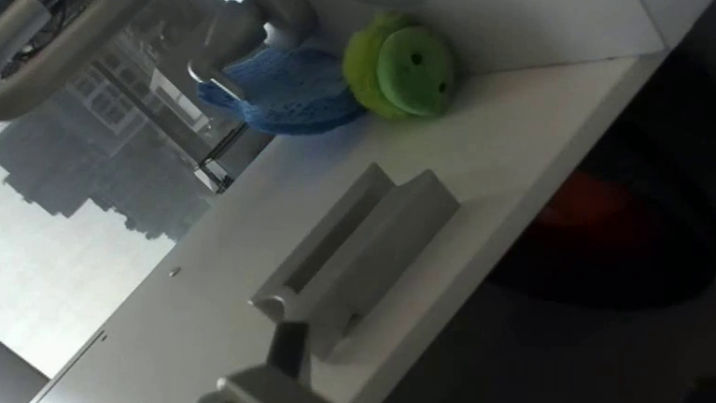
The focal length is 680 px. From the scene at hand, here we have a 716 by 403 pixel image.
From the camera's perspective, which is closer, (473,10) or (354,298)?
(354,298)

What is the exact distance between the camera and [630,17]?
0.708ft

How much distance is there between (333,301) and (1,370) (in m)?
3.51

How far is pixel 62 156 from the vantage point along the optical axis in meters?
3.24

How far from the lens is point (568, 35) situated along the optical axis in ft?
0.80

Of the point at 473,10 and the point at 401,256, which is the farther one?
the point at 473,10

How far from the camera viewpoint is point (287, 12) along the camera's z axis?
1.248ft

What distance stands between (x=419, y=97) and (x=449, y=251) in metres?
0.10

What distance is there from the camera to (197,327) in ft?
1.05

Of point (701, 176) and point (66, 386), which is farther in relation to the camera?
point (66, 386)

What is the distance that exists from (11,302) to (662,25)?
3.49 m

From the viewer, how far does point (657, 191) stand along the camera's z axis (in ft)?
0.96

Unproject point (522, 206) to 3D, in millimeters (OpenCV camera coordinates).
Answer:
(51, 2, 213)

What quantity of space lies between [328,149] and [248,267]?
83 mm

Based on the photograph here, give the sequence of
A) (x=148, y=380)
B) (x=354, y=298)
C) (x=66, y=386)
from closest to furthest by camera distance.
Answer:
1. (x=354, y=298)
2. (x=148, y=380)
3. (x=66, y=386)

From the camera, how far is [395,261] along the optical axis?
22.7 cm

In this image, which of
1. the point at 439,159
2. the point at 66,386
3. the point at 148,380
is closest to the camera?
the point at 439,159

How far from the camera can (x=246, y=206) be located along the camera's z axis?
403 mm

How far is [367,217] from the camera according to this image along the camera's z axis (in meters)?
0.23

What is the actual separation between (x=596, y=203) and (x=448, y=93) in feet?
0.31

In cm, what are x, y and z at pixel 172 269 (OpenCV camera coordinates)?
(-11.4, 4.2, 41.9)

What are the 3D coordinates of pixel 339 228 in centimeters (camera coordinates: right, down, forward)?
(-0.7, 1.0, 25.0)

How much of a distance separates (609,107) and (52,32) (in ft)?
1.10
